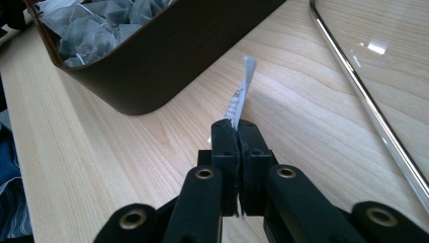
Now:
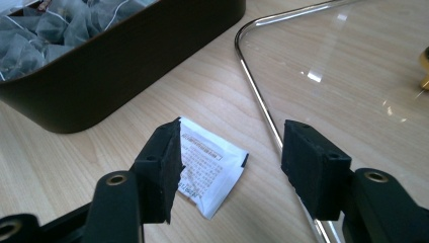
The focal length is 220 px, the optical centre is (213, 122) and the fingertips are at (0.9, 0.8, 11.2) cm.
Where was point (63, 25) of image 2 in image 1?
[128, 5]
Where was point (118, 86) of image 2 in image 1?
[184, 64]
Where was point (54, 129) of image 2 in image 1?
[125, 111]
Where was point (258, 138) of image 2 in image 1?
[348, 115]
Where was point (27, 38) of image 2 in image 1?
[99, 23]
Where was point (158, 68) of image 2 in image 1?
[222, 42]
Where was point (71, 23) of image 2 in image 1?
[135, 2]
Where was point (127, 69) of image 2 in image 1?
[192, 45]
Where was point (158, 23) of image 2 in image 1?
out of view
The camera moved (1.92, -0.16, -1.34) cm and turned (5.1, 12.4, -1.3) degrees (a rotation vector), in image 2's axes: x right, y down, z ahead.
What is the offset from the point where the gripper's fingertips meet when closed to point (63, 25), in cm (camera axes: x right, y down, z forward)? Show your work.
Same point in image 1: (128, 5)
Lens distortion: small
With the camera's turn undone = (128, 5) rotated by (-5.1, -12.4, 1.3) degrees = (76, 15)
Shift in x = 76 - 63 = 13 px
Pixels from centre = 76 - 213 = -137 px
Depth = (focal length × move right - pixels from centre × move ahead) / shift = (220 × 1.92 - (-137) × (-1.34)) / 13 = (422.4 - 183.58) / 13 = 238.82 / 13 = 18.4 cm
Right of the camera = (x - centre x) × depth / focal length = (63 - 213) × 18.4 / 220 = -12.5 cm
Down from the camera = (y - centre y) × depth / focal length = (25 - 122) × 18.4 / 220 = -8.1 cm
From the fingertips = (right, down, depth) - fingertips = (-12.5, -8.1, 18.4) - (0.9, 0.8, 11.2) = (-13.4, -8.9, 7.2) cm
Would closing now pinch that exact spot? no
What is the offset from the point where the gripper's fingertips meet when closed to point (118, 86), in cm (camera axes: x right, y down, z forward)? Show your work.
Same point in image 1: (184, 64)
Lens distortion: small
With the camera's turn undone = (184, 64) rotated by (-5.1, -12.4, 1.3) degrees = (136, 81)
Shift in x = 136 - 118 = 18 px
Pixels from centre = 136 - 213 = -77 px
Depth = (focal length × move right - pixels from centre × move ahead) / shift = (220 × 1.92 - (-77) × (-1.34)) / 18 = (422.4 - 103.18) / 18 = 319.22 / 18 = 17.7 cm
Right of the camera = (x - centre x) × depth / focal length = (118 - 213) × 17.7 / 220 = -7.6 cm
Down from the camera = (y - centre y) × depth / focal length = (86 - 122) × 17.7 / 220 = -2.9 cm
From the fingertips = (right, down, depth) - fingertips = (-7.6, -2.9, 17.7) - (0.9, 0.8, 11.2) = (-8.5, -3.7, 6.5) cm
Would closing now pinch that exact spot? no
